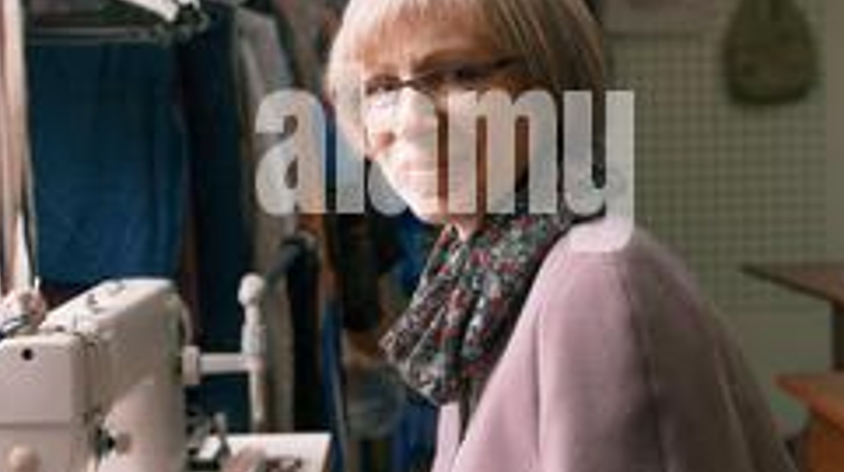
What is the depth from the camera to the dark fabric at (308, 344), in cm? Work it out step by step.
Edge pixels: (299, 234), (309, 430)
Real size across the line of sight ≈ 36.6 cm
Size in the image = √((309 − 299)² + (430 − 234)²) = 196 px
Focal length ≈ 1340 px
Depth = focal length × real size / size in the image = 1340 × 36.6 / 196 = 250.2 cm
